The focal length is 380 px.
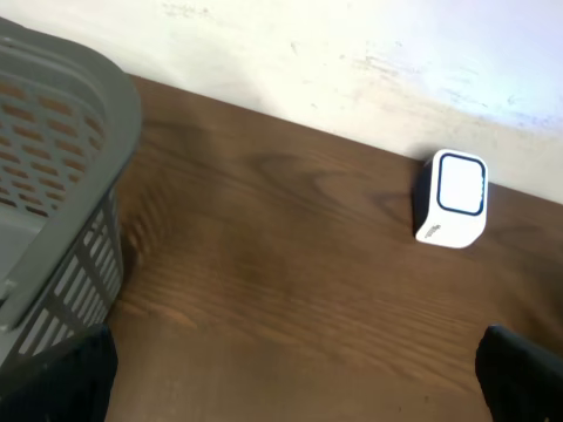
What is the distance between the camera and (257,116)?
624 millimetres

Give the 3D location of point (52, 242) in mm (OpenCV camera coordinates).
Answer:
(-130, 18, 219)

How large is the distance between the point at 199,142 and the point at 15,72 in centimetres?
30.1

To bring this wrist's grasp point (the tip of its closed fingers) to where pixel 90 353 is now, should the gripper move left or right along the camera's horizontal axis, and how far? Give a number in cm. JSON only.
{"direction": "left", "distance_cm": 4.6}

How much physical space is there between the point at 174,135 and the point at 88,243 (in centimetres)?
31.5

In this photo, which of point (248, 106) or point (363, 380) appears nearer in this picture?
point (363, 380)

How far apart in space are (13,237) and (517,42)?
64.6 centimetres

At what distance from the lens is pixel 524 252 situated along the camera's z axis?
589mm

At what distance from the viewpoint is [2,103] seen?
33.1 cm

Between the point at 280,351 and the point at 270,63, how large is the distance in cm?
39.3

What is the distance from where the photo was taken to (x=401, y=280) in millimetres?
527

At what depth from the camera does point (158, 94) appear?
0.61 m

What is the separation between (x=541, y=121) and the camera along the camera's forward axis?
52.8cm

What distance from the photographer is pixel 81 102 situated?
294mm

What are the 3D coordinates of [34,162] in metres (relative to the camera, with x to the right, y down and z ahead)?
(-0.248, -0.049, 0.387)

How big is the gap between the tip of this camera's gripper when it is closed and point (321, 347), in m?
0.39

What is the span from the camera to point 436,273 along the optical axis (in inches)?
21.33

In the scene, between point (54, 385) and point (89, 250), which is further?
point (89, 250)

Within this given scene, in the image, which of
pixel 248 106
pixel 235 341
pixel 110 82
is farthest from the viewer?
pixel 248 106

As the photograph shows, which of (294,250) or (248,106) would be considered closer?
(294,250)

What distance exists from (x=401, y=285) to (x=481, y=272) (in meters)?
0.14

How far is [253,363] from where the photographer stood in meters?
0.44

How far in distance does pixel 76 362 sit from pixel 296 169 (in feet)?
1.69

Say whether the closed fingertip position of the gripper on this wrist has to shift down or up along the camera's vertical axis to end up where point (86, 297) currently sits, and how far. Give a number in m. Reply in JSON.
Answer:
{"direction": "down", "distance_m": 0.042}

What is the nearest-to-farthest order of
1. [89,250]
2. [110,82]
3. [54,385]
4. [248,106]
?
1. [54,385]
2. [110,82]
3. [89,250]
4. [248,106]

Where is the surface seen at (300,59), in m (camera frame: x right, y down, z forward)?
(0.027, -0.212, 0.532)

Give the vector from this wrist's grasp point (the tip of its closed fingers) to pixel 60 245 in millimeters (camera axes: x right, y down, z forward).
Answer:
(-128, -14, 124)
